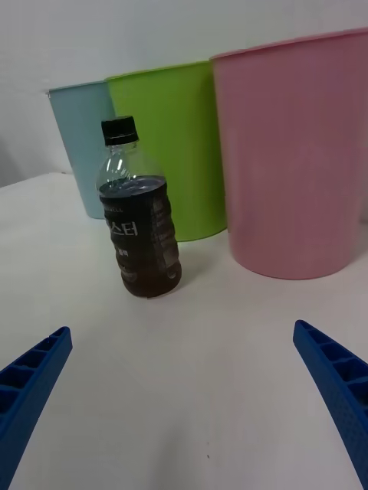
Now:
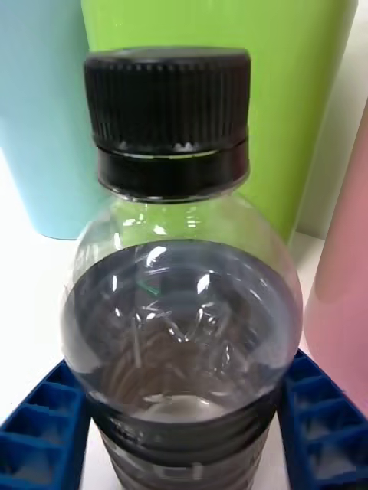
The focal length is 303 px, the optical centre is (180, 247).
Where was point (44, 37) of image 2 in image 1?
[95, 111]
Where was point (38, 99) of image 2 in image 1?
[92, 139]
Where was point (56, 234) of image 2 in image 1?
[101, 216]
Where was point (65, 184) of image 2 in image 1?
hidden
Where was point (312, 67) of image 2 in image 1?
[198, 112]
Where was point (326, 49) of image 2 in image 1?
[203, 105]
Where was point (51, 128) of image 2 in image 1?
[98, 153]
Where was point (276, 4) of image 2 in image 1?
[175, 93]
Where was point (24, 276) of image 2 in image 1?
[84, 235]
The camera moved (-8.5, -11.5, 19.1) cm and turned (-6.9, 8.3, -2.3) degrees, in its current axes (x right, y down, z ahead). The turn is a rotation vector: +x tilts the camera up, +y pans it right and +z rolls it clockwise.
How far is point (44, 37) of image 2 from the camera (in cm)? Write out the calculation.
Match in image 1: (95, 111)
Lens distortion: too large to triangulate
Estimated depth: about 21.3 cm
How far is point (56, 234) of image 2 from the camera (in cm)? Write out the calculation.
Match in image 1: (101, 216)
Lens distortion: small
With the camera's turn undone = (101, 216) rotated by (6.9, -8.3, 2.3) degrees = (52, 172)
Shift in y = 172 - 234 = -62 px
Pixels from centre = 172 - 247 = -75 px
Depth = (focal length * move down - pixels from centre * move ahead) / shift = (303 * (-11.5) - (-75) * 19.1) / (-62) = (-3484.5 - (-1432.5)) / (-62) = -2052 / (-62) = 33.1 cm
